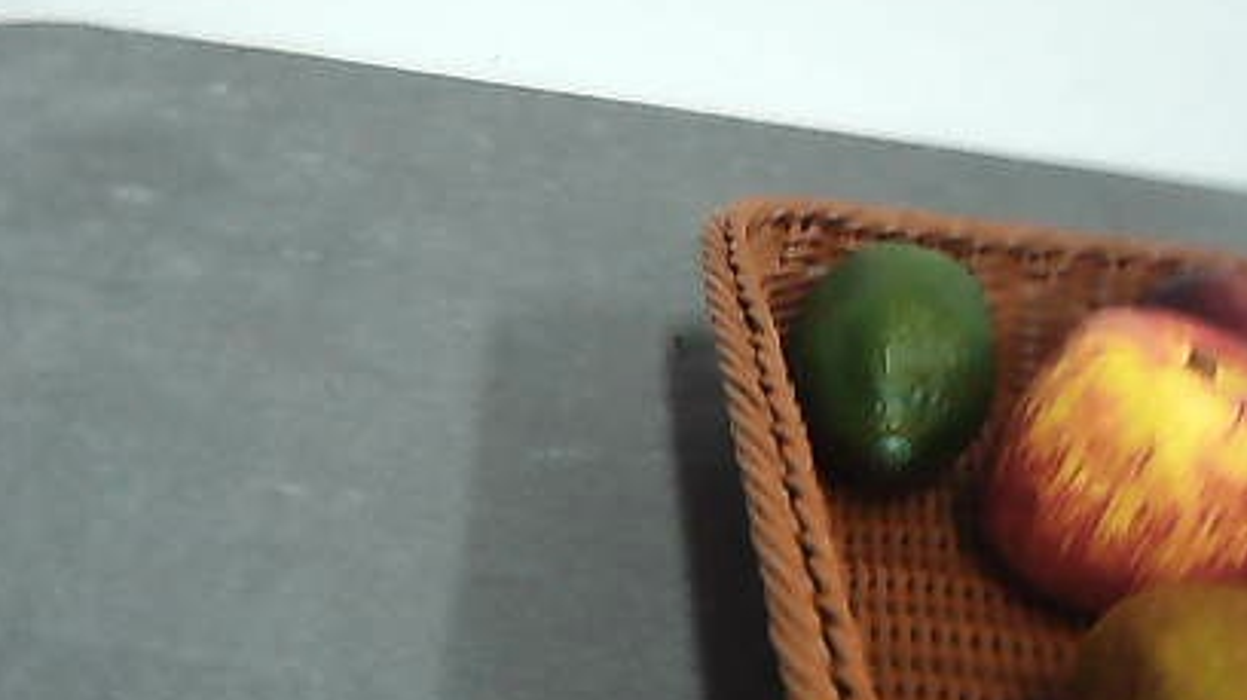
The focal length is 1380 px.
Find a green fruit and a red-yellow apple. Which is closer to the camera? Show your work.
Green fruit: at (887, 343), depth ≈ 36.2 cm
Red-yellow apple: at (1159, 450), depth ≈ 31.4 cm
Compare the depths: 31.4 < 36.2
Closer to the camera: red-yellow apple
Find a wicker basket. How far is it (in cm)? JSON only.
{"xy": [921, 664], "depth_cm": 32.8}
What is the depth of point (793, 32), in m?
0.682
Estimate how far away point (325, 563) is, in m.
0.344
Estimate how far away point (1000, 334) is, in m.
0.433
